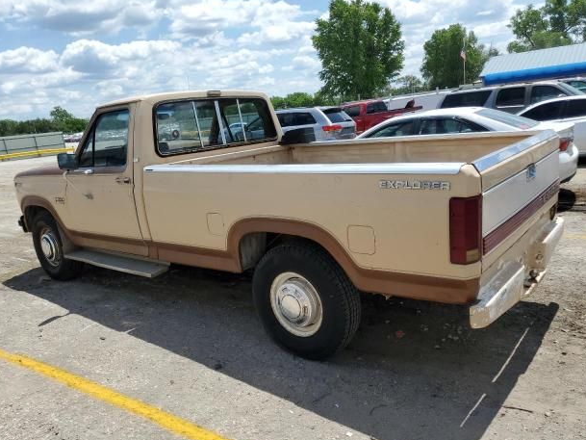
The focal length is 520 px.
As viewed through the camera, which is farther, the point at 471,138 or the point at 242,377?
the point at 471,138

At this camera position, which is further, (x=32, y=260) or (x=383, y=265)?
(x=32, y=260)

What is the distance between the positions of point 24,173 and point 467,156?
4994mm

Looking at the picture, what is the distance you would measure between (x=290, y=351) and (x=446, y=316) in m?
1.40

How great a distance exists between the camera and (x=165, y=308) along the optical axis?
5.13 m

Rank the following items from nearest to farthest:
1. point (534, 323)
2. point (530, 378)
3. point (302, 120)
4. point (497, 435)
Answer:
1. point (497, 435)
2. point (530, 378)
3. point (534, 323)
4. point (302, 120)

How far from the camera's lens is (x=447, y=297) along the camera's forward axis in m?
3.00

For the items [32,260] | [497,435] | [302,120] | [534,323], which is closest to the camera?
[497,435]

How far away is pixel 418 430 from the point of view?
9.65ft

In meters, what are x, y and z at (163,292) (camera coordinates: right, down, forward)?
(-1.40, 0.78, 5.60)

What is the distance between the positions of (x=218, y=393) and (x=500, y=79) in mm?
34407

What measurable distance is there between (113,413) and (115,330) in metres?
1.41

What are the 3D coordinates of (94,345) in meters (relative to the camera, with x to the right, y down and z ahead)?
(-1.68, 1.06, 4.41)

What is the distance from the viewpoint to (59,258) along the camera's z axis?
240 inches

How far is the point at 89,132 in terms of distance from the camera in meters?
5.34

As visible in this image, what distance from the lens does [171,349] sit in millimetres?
4210

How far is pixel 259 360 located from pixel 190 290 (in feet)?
6.27

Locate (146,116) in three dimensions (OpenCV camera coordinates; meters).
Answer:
(-1.33, -0.95, 4.75)

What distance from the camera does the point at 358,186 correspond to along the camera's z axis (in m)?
3.10

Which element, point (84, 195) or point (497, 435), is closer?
point (497, 435)

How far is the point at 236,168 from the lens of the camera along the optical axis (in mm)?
3752

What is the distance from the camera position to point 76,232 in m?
5.62

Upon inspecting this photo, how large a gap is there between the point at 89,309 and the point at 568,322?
4350 millimetres
